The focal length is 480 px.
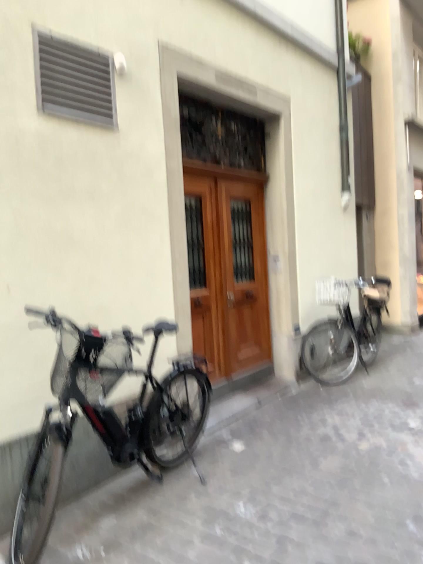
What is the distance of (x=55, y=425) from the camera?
2.25 m

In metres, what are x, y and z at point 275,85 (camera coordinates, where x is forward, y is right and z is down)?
(4.83, 0.64, -1.97)

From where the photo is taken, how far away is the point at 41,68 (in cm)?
277

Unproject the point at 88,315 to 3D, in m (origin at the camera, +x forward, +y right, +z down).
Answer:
(3.01, -0.79, 0.22)

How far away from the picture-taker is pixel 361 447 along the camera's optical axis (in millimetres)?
3521

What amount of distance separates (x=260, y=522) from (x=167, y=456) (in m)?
0.99

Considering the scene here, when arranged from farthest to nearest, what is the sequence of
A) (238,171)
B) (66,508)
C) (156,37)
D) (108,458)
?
(238,171), (156,37), (108,458), (66,508)

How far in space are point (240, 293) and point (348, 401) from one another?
147cm

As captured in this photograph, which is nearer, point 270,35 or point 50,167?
point 50,167

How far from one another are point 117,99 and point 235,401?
2872 millimetres

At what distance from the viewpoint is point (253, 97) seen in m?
4.55

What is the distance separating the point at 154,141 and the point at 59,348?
165cm

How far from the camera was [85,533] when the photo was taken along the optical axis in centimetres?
255

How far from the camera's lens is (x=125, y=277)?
324 centimetres

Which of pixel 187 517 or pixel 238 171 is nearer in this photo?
pixel 187 517

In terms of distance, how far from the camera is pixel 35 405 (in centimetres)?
271

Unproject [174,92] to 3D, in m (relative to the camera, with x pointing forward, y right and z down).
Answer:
(3.72, -0.30, -1.47)

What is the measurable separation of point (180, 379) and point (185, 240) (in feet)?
3.59

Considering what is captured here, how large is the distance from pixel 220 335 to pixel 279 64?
2.84 metres

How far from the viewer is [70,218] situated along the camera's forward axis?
9.53 feet

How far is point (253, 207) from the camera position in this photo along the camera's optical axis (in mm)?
4996

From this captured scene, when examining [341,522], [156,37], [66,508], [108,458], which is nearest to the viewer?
[341,522]
